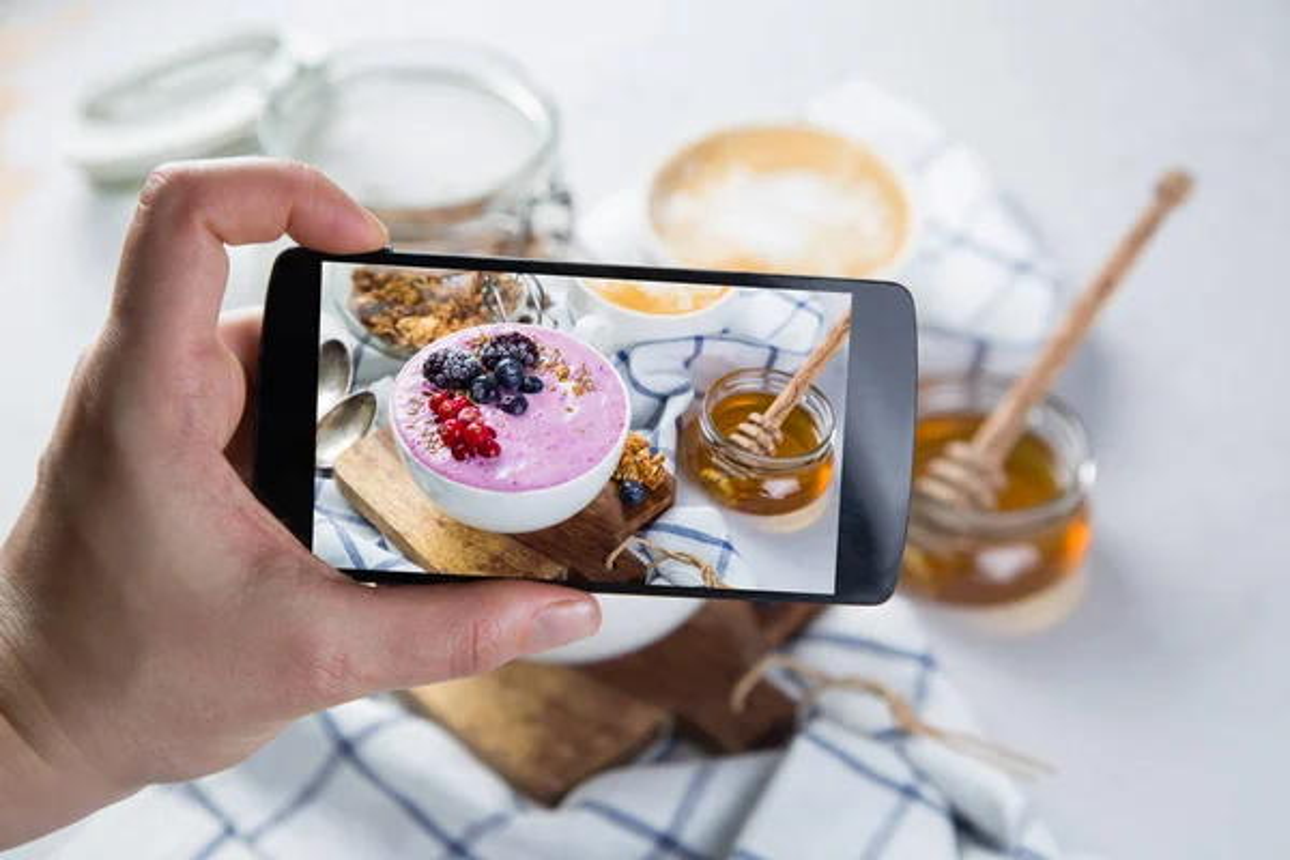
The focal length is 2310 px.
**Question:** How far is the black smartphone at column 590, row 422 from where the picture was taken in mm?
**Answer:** 551 mm

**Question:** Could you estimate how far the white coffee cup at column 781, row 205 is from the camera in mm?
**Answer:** 739 mm

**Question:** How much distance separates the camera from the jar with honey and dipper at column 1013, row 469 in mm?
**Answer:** 697 mm

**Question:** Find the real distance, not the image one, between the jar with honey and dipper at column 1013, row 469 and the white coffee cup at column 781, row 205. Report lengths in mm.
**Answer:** 116 mm

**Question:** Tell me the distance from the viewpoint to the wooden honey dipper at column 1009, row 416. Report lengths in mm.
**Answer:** 678 mm

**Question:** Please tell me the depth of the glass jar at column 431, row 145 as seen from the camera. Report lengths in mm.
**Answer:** 738 mm

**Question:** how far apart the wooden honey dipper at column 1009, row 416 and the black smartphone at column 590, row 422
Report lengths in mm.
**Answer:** 175 mm

